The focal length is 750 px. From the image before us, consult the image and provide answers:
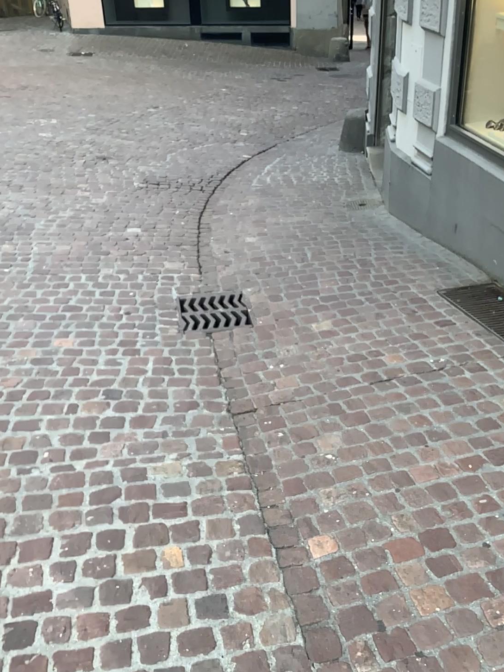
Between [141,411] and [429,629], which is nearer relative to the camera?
[429,629]

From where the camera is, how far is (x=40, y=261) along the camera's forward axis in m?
4.67

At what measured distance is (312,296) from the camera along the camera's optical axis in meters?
4.17

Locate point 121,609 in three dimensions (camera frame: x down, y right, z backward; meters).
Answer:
(0.75, -0.36, -2.03)

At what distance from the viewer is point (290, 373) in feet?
11.0

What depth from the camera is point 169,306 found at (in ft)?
13.4

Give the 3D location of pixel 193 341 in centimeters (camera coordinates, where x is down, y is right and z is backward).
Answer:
(3, -29, -370)

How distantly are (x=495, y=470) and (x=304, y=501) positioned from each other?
670mm

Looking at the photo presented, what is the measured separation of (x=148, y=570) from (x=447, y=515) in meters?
0.94

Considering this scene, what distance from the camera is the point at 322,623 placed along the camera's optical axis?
1979 millimetres

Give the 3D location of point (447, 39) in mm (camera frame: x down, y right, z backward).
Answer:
(-1719, 1134, -4343)

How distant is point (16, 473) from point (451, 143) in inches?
126

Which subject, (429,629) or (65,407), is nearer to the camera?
(429,629)

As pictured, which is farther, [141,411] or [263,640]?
[141,411]

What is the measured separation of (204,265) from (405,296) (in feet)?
4.27

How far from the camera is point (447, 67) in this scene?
4.40 meters

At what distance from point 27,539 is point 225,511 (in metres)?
0.62

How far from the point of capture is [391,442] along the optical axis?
275cm

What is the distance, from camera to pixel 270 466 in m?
2.68

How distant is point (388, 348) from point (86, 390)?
139 centimetres

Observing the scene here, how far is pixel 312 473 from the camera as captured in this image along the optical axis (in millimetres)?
2617
